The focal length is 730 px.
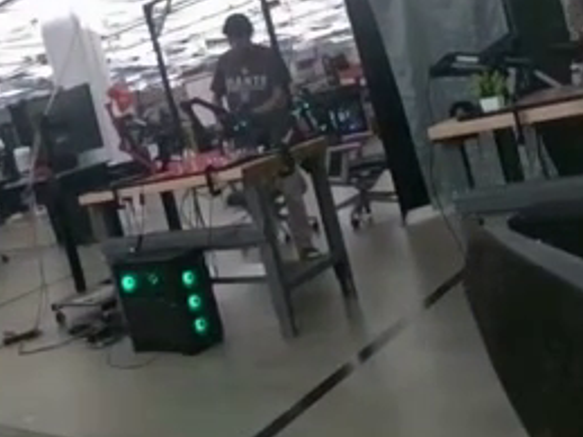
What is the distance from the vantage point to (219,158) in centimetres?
356.8

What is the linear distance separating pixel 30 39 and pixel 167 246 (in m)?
2.282

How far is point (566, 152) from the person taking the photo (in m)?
3.126

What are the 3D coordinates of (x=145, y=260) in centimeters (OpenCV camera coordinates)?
(-72.0, 20.5, 354.3)

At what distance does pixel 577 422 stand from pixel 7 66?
531.7cm

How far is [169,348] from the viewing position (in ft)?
11.794

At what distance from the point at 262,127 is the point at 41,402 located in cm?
168.5

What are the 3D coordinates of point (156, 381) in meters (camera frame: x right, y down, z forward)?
(-0.603, 0.718, 3.242)

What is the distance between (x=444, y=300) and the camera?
3528mm

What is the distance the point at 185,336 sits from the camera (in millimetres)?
3519

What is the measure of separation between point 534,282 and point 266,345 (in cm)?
333.6

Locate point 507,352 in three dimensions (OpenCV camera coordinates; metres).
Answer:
(0.028, 0.018, 0.108)

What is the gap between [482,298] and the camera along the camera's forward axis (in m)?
0.112

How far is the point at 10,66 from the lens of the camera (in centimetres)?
488.5

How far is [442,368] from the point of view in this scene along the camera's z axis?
111.68 inches

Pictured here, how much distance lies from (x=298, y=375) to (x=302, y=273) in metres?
0.869

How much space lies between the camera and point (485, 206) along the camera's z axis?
9.808 feet

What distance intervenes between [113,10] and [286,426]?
328.8 centimetres
